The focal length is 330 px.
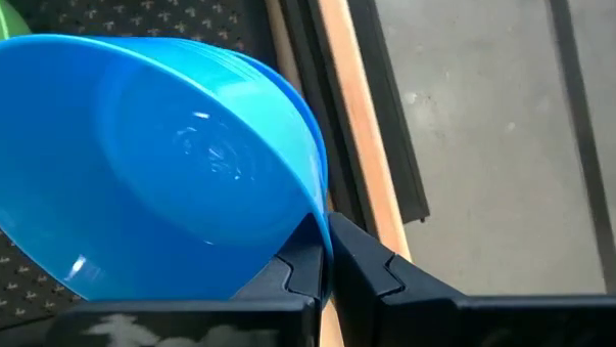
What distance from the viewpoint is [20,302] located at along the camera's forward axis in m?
0.183

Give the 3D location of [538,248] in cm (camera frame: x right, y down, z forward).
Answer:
(83.3, 26.9, 120.8)

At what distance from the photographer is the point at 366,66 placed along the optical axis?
0.561 metres

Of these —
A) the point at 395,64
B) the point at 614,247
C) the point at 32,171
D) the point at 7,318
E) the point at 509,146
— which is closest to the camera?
the point at 32,171

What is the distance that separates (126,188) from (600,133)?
5.239ft

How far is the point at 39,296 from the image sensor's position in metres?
0.184

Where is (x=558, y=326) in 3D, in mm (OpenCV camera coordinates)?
(28, 17, 37)

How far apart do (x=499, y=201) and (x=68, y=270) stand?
1.288 meters

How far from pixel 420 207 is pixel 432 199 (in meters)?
0.559

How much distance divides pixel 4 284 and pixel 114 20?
0.528 feet

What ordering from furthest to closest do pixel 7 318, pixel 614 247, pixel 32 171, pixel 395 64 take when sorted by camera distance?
pixel 614 247 > pixel 395 64 > pixel 7 318 > pixel 32 171

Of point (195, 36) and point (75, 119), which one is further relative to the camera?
point (195, 36)

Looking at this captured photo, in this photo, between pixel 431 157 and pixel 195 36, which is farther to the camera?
pixel 431 157

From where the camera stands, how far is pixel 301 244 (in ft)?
0.265

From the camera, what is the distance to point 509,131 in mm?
1165

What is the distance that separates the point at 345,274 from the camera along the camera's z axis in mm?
82

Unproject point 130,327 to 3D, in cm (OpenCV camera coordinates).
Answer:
(-1.9, 1.6, 3.5)

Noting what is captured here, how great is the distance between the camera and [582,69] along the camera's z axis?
121.2 centimetres

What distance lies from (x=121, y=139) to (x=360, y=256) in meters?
0.111

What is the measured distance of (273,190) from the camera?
0.134 metres

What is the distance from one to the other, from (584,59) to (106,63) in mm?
1577

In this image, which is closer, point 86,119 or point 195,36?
point 86,119

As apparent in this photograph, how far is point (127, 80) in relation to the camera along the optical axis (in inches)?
4.70
